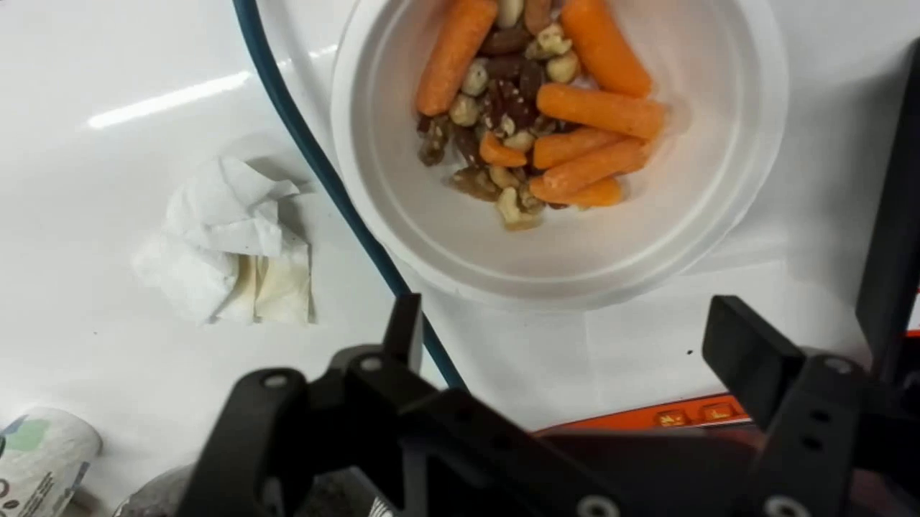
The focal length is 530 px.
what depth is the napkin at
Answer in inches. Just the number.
11.0
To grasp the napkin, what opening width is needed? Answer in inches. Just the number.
3.5
